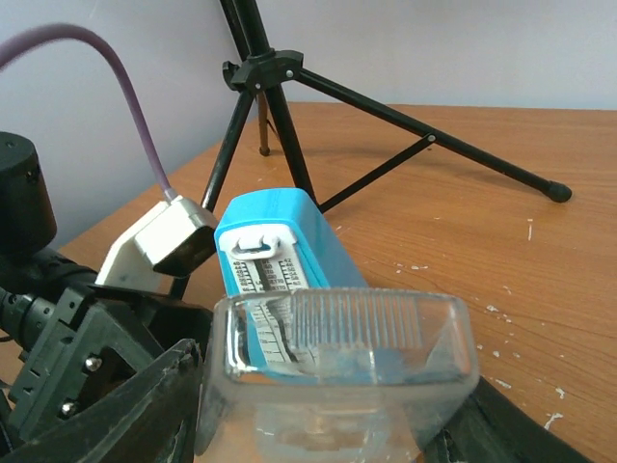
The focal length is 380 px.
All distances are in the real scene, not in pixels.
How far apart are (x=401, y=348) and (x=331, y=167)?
53.2 cm

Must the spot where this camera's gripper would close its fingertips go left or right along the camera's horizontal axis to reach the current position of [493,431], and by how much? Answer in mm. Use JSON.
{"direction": "right", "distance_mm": 27}

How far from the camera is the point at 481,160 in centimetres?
37.4

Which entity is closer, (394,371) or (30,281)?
(394,371)

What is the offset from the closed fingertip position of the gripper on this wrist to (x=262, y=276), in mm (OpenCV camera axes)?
(-21, -13, 64)

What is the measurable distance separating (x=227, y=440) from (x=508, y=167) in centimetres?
38.4

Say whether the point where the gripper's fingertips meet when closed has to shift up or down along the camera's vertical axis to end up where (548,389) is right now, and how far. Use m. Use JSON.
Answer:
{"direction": "down", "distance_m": 0.078}

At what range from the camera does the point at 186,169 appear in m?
0.73

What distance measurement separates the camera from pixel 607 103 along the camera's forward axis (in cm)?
50.0

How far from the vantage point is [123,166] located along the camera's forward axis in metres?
0.74

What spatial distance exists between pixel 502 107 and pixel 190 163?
1.845 feet

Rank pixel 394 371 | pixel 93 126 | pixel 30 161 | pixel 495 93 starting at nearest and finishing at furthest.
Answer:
pixel 394 371 < pixel 30 161 < pixel 495 93 < pixel 93 126

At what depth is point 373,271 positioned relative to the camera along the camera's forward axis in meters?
0.39

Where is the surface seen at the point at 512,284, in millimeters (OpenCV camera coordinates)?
(181, 48, 331)

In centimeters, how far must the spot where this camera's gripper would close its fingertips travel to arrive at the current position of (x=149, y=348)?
10.9

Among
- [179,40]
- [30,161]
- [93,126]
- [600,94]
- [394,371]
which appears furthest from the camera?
[179,40]

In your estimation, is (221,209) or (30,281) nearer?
(30,281)

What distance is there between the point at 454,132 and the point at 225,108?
53.9 centimetres

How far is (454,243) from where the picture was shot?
38.9cm

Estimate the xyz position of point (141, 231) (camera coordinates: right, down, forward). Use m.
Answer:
(-0.097, 0.001, 0.218)

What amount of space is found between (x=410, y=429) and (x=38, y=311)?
22.6cm

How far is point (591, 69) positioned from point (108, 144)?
78.5 centimetres

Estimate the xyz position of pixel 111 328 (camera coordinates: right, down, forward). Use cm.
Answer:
(-9.0, 4.5, 17.2)

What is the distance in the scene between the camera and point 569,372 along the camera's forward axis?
263 millimetres

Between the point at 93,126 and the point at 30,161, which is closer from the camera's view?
the point at 30,161

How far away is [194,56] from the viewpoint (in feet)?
2.62

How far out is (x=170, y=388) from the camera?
6.6 centimetres
